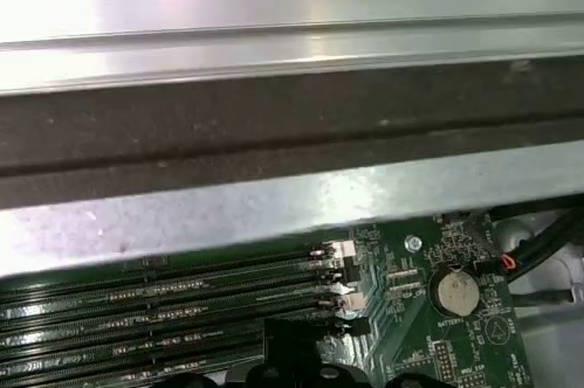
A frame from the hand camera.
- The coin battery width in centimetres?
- ~2.3 cm.
